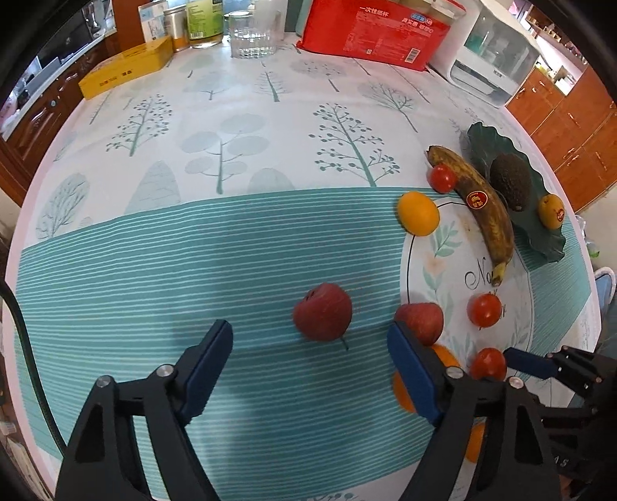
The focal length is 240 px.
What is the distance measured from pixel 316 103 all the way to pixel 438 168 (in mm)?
152

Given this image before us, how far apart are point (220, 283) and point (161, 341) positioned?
57 mm

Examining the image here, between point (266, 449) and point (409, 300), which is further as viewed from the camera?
point (409, 300)

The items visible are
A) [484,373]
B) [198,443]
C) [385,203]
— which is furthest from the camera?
[385,203]

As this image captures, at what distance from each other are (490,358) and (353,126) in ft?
0.833

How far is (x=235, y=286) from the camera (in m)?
0.147

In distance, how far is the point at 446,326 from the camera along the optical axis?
15.8 centimetres

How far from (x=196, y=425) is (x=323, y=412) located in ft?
0.269

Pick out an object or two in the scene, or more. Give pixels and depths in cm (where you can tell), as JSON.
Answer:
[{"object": "yellow box", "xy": [127, 71]}, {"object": "glass", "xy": [253, 34]}, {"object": "dark red fruit", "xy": [322, 311], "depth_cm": 12.0}, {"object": "white appliance", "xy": [497, 65]}, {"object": "red cup package", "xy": [370, 27]}]

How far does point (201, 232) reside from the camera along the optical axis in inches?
6.16

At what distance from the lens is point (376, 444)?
0.397 feet

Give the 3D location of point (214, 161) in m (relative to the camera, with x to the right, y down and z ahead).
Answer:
(-0.080, -0.086, 0.180)

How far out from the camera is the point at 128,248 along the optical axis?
0.143 meters

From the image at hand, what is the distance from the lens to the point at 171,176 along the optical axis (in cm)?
17.0

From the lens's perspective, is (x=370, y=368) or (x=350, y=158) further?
(x=350, y=158)

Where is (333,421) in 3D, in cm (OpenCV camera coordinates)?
(1.7, 10.2, 12.5)

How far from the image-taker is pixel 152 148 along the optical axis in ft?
0.586

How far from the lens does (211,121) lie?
19.9 centimetres
